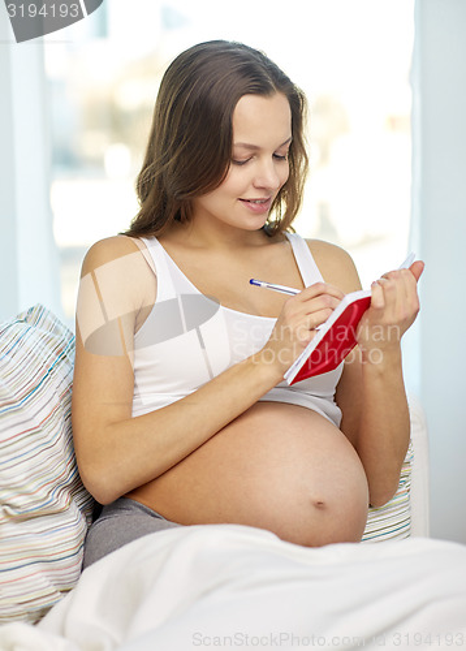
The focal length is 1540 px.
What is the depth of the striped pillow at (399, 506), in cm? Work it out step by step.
Endpoints: (410, 441), (408, 537)
Real span ≈ 12.2 cm
Span in pixels = √((410 − 408)² + (537 − 441)²) = 96 px
Depth = focal length × real span ÷ span in pixels = 1540 × 12.2 ÷ 96 = 195.7 cm
